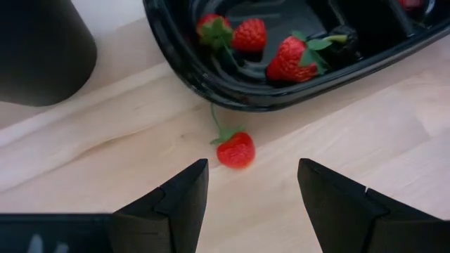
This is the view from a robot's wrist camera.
- Tell me the gap between the fingertips and the black tray at (281, 95). (in m)
= 0.046
